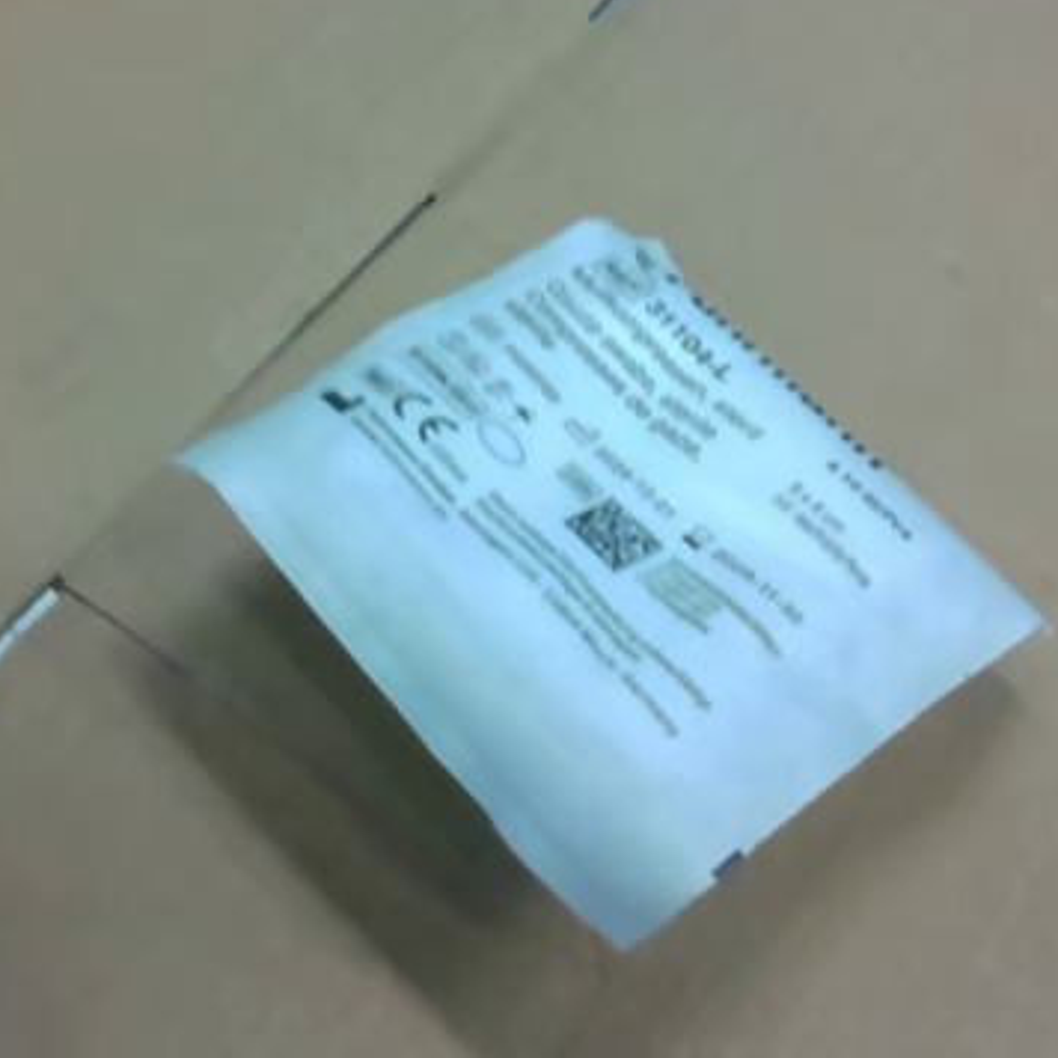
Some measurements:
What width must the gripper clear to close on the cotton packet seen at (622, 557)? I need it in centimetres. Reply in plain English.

The width across the cotton packet seen at (622, 557) works out to 6.8 cm.

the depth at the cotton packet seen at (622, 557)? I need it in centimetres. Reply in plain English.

From the viewpoint of this photo, the cotton packet seen at (622, 557) is 19.2 cm away.

